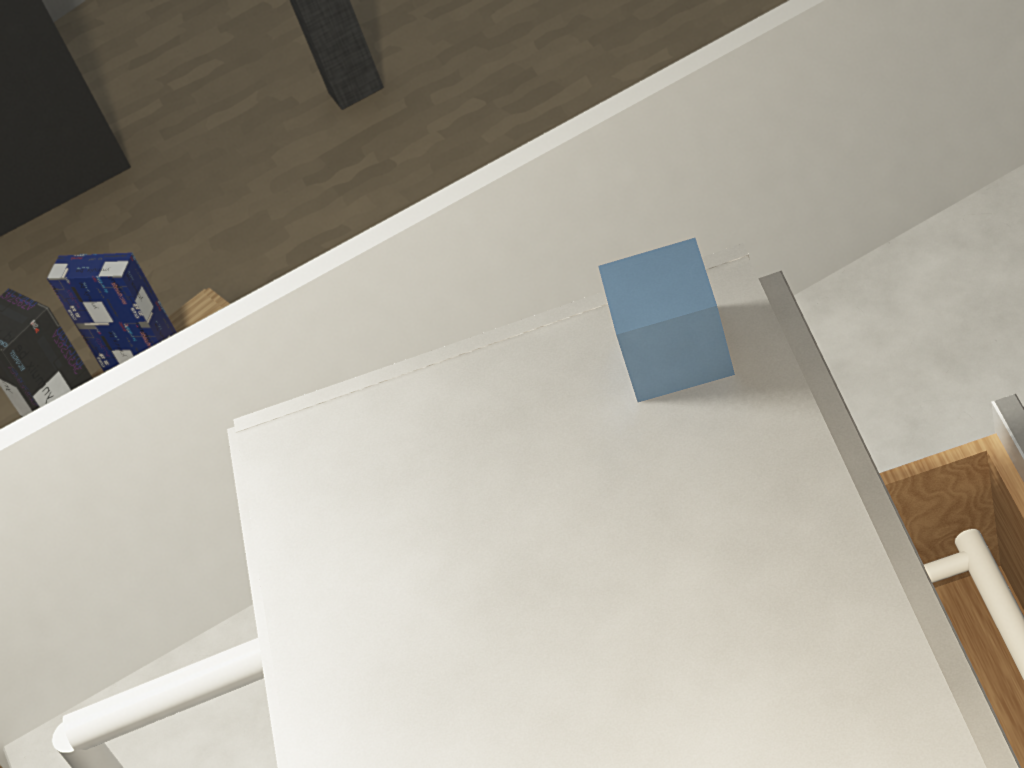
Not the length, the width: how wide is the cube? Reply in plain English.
I'd put it at 4.0 centimetres.

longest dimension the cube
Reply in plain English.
Around 5.6 centimetres, longest side.

